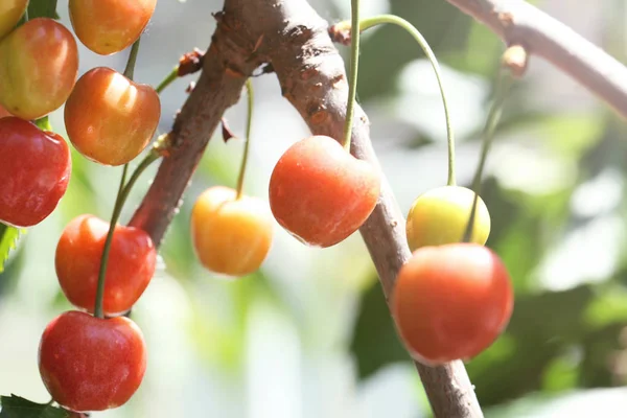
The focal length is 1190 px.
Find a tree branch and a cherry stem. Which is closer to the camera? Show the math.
Tree branch: pixel (196, 129), depth: about 26.7 cm
Cherry stem: pixel (487, 142), depth: about 20.2 cm
Comparison: 20.2 < 26.7
Closer to the camera: cherry stem
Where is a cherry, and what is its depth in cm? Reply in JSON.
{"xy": [451, 302], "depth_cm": 19.2}
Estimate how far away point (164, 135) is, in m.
0.268
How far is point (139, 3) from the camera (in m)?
0.223
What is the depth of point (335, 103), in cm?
23.5
